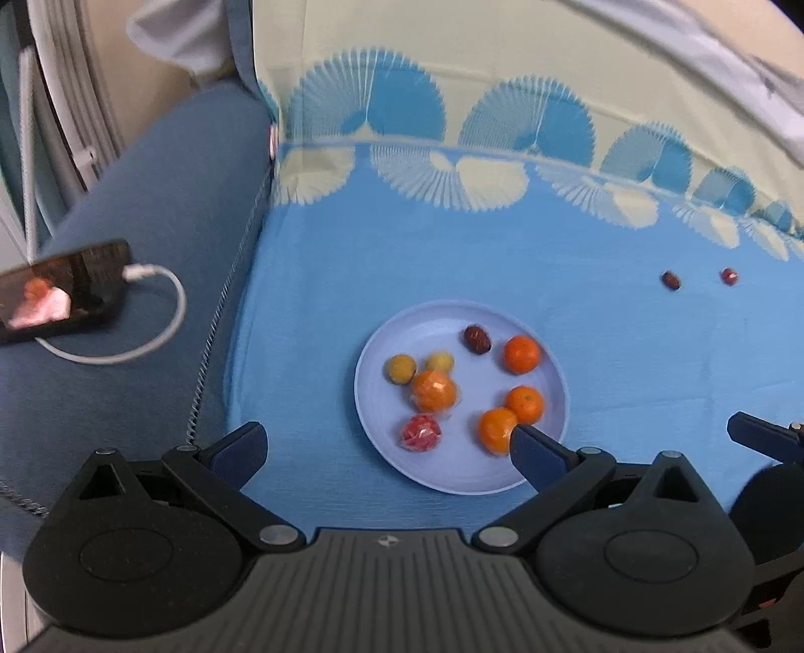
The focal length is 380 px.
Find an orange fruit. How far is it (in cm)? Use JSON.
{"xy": [495, 427], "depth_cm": 30.5}
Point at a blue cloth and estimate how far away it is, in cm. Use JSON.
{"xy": [185, 193], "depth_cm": 32.1}
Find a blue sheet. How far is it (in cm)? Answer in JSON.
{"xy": [657, 365], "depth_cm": 38.2}
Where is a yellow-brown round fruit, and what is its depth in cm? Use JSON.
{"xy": [400, 368], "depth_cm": 34.7}
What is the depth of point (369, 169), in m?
0.586
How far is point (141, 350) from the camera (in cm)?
19.8
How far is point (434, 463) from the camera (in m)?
0.309
